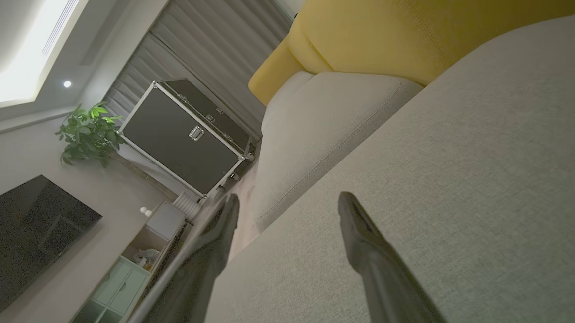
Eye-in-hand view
How far is point (259, 195) from me, looking through this camera (metres)?
Answer: 0.72
Find the distance between the black flight case at (186, 136) and the camera. I need it in metres.
Answer: 2.62
Does point (34, 190) or point (360, 67) sit farther from the camera?
Answer: point (34, 190)
depth from camera for point (106, 229)
I need it in metres.
Answer: 2.53
Is point (493, 224) more distant from the camera than 0.4 metres?
Answer: Nope
Please tell me the depth of point (208, 150) as seen from the camera. I need it in metres.
Answer: 2.68
